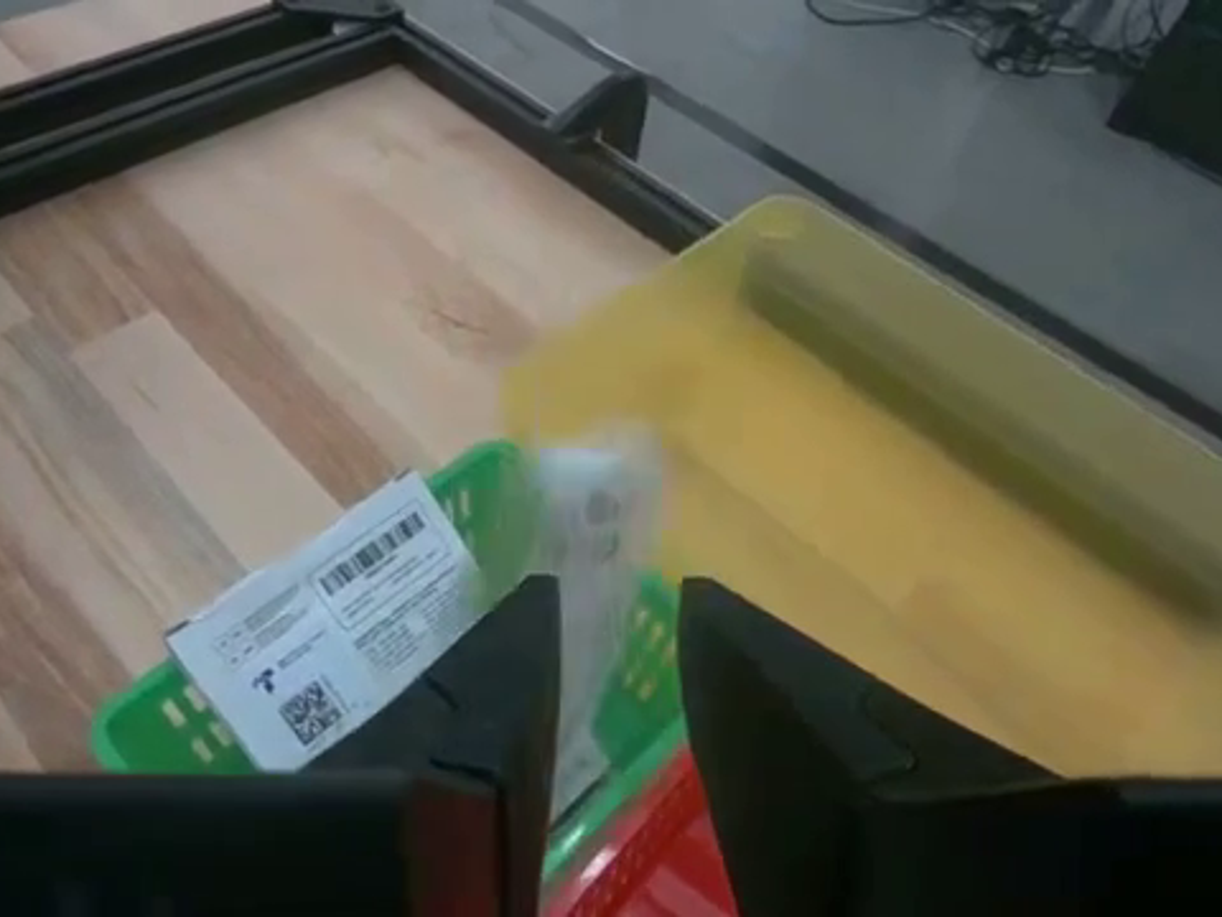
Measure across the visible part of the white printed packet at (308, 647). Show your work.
True span ≈ 8.3 cm
Edge pixels: (217, 712), (460, 540)
Span in pixels = √((460 − 217)² + (712 − 540)²) = 298 px
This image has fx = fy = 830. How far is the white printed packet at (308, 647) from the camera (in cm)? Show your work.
Distance from the camera = focal length × true span ÷ span in pixels = 830 × 8.3 ÷ 298 = 23.1 cm
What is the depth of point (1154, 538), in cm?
32.9
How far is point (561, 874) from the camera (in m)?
0.209
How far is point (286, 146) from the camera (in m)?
0.482
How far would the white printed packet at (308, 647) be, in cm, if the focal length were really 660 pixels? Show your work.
Distance from the camera = focal length × true span ÷ span in pixels = 660 × 8.3 ÷ 298 = 18.4 cm
